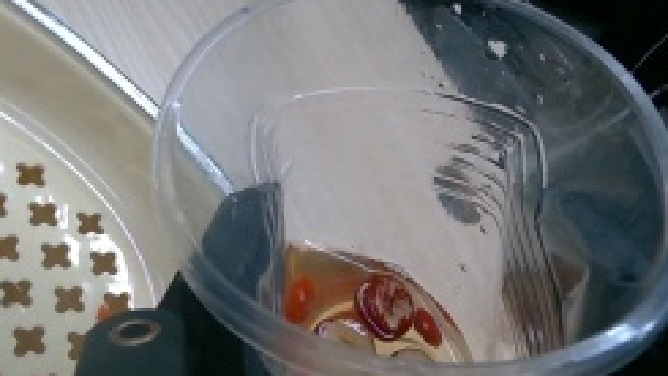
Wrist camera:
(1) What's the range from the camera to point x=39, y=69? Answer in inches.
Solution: 5.7in, roughly.
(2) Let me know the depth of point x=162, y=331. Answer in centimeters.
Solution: Its depth is about 6.9cm.
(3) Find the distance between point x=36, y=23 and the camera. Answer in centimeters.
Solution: 14.1cm or so.
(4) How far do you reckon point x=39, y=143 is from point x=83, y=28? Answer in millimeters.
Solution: Somewhere around 185mm.
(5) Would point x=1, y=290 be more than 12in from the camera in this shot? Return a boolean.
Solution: false
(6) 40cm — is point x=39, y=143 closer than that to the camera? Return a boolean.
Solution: true
